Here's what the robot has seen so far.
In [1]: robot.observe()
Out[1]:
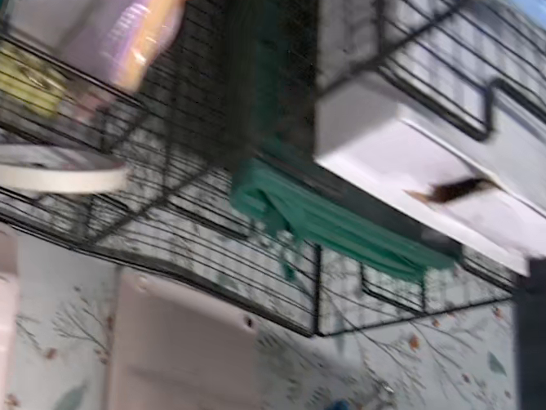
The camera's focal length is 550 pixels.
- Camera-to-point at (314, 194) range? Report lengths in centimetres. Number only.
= 31.5
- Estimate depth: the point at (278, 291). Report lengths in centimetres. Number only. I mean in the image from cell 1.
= 46.1
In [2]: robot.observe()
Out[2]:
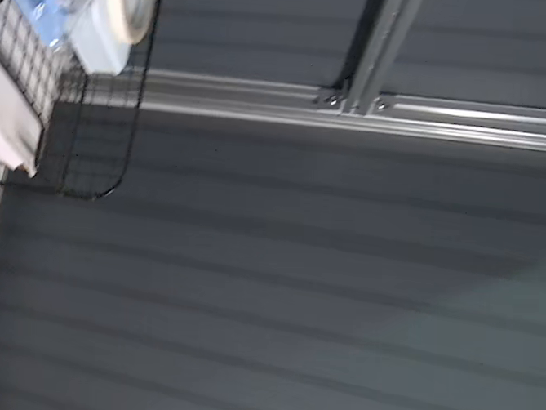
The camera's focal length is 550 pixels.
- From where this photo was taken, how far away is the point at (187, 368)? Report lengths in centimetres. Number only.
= 73.0
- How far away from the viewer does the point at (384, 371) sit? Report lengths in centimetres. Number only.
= 75.6
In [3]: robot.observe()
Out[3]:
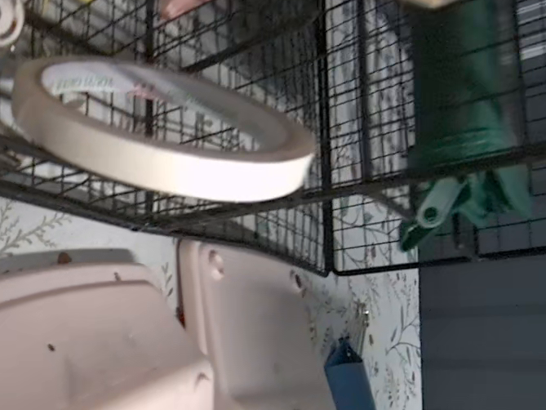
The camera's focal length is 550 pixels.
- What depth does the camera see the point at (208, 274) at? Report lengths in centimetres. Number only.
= 26.1
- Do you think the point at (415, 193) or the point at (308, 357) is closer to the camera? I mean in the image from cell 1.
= point at (415, 193)
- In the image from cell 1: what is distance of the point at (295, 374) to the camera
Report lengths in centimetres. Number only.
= 44.9
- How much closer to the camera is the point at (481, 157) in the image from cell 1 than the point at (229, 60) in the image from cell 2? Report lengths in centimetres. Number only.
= 49.6
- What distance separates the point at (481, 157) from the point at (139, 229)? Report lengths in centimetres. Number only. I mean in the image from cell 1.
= 19.7
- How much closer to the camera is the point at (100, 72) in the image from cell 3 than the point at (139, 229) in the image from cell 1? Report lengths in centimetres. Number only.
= 18.7
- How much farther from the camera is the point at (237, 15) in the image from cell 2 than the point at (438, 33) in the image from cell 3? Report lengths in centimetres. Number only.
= 48.0
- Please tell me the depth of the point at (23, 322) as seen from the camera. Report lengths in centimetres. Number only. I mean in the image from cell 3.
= 14.6
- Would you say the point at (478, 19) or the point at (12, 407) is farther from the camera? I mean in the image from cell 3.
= point at (478, 19)
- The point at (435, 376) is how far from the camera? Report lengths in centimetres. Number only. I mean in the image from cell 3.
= 73.3
